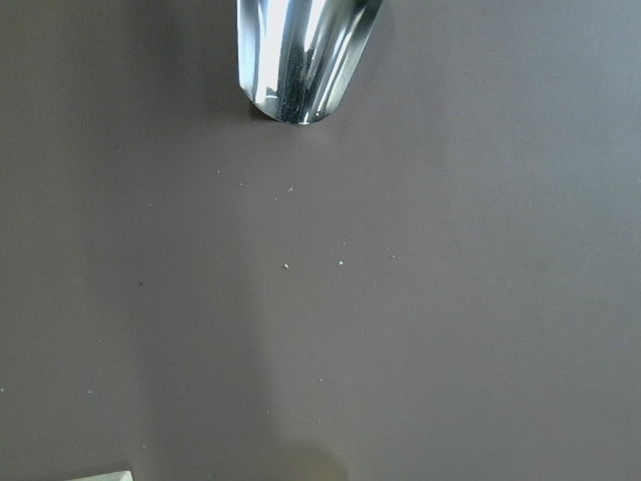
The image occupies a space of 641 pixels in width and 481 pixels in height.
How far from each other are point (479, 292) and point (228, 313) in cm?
18.2

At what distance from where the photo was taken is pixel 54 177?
1.087ft

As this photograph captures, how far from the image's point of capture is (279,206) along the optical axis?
33.2 cm

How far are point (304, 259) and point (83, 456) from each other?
22.1cm

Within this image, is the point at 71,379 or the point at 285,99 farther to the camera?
the point at 71,379

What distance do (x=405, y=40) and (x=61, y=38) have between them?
0.794 feet

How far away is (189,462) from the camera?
343 mm

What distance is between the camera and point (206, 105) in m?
0.33

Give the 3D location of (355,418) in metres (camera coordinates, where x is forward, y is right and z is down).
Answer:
(0.340, 0.024, 0.132)

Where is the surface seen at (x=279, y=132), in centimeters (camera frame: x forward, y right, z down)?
(32.9, -3.0, -7.5)

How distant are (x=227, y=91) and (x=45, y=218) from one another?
0.16 meters

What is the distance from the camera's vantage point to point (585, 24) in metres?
0.32

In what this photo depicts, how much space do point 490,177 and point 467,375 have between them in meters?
0.14

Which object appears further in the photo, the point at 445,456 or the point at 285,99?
the point at 445,456

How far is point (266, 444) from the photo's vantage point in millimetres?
342

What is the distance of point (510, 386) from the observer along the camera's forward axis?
0.34 m

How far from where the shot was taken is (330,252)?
0.33 m

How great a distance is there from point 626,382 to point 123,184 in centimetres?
39.2

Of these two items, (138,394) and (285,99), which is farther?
(138,394)

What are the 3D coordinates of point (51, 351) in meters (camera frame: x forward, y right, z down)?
(0.339, -0.198, 0.082)

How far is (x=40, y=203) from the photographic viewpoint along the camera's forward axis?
0.33 m
